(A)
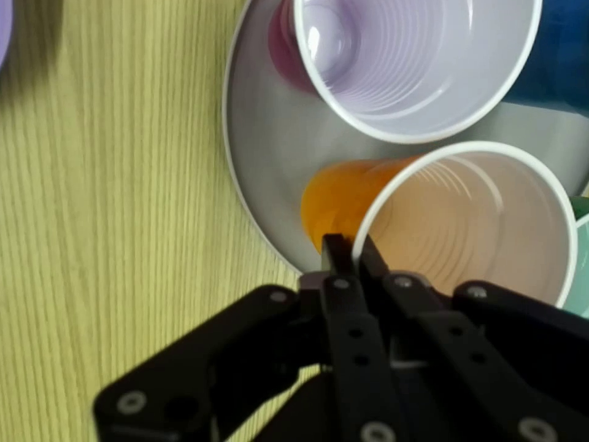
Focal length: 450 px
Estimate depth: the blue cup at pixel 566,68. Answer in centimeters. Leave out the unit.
19.4
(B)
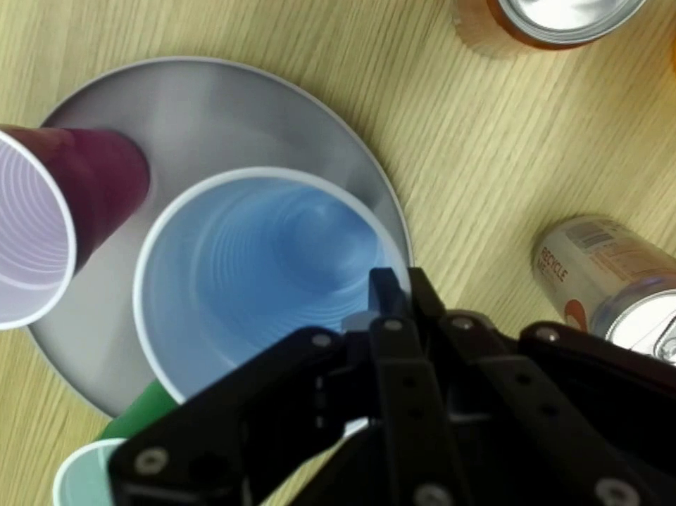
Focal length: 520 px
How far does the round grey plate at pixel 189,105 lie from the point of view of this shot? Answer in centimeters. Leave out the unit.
30.0
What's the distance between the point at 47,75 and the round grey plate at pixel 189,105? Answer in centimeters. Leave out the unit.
9.2
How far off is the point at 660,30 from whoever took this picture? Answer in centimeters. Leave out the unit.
27.3
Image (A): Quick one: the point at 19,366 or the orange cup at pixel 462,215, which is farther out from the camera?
point at 19,366
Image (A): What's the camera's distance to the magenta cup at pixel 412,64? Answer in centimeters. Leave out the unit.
22.8
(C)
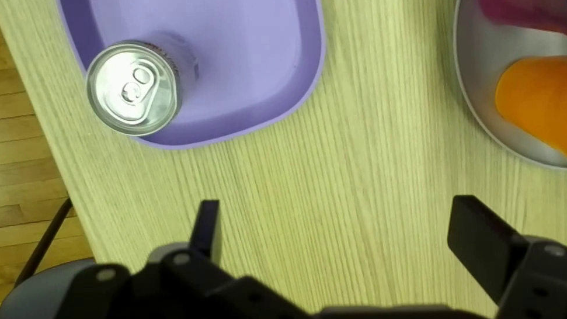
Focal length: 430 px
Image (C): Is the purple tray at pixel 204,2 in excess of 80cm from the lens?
no
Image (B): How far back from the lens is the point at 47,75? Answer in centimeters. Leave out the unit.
30.5
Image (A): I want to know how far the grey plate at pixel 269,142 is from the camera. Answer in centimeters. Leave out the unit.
27.3
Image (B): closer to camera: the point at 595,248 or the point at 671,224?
point at 595,248
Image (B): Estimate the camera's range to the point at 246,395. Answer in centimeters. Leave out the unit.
10.1
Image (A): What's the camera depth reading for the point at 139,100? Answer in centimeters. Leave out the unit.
25.2
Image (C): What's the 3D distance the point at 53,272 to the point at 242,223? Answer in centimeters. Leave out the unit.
52.7
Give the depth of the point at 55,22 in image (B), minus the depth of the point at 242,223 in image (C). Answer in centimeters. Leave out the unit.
-10.1
